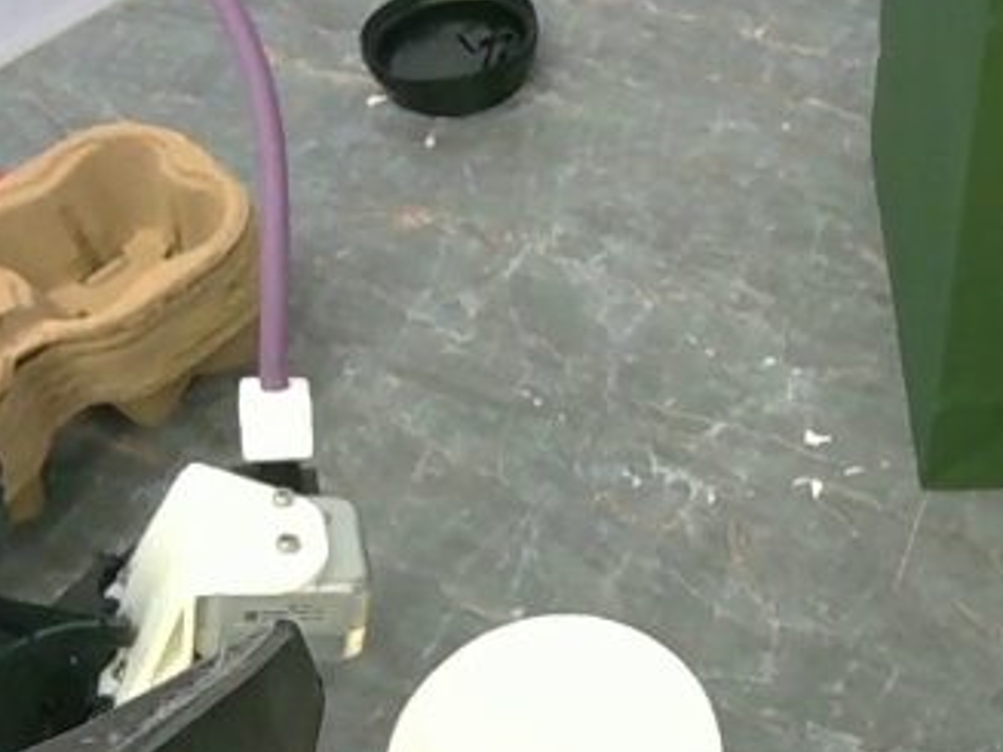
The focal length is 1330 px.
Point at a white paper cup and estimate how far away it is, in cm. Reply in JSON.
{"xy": [556, 744], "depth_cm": 36.0}
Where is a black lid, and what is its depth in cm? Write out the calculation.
Pixel: (458, 32)
Endpoints: (363, 47), (538, 47)
Apparent size = 538 − 363 = 175 px
Physical size ≈ 9.3 cm
Depth = focal length × physical size ÷ apparent size = 1330 × 9.3 ÷ 175 = 70.7 cm
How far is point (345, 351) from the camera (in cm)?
58.4
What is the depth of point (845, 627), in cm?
49.5
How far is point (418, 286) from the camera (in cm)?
60.6
